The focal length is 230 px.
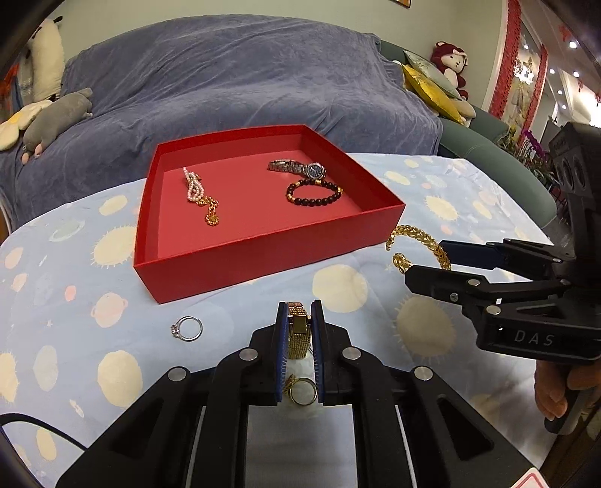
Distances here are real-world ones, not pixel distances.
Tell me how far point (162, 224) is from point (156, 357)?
0.487 ft

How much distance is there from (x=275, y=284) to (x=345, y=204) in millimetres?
147

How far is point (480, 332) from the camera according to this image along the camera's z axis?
7.3cm

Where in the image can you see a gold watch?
[298,333]

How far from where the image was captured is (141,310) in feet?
0.51

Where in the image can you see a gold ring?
(300, 390)

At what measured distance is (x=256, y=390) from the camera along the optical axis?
0.203 feet

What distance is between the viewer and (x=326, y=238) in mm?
193

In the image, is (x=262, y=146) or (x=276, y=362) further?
(x=262, y=146)

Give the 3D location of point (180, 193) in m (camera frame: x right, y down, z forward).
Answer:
(-0.155, -0.076, 0.263)

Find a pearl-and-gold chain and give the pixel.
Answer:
(195, 187)

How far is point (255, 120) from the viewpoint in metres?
0.68

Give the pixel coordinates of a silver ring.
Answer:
[188,328]

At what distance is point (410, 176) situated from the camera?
0.38m

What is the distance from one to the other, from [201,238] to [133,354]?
12.9 centimetres

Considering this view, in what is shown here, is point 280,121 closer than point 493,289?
No

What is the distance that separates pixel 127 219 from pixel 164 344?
17.4 cm

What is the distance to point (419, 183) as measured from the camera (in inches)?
14.47

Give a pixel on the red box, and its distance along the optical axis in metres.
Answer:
(262, 259), 0.178 metres

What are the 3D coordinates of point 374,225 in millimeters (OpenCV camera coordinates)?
(68, -25, 210)

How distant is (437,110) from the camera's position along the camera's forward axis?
3.515 feet

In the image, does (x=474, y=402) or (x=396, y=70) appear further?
(x=396, y=70)

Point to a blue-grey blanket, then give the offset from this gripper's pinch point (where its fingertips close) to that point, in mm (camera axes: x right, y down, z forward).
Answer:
(243, 82), offset (-264, -810, 700)
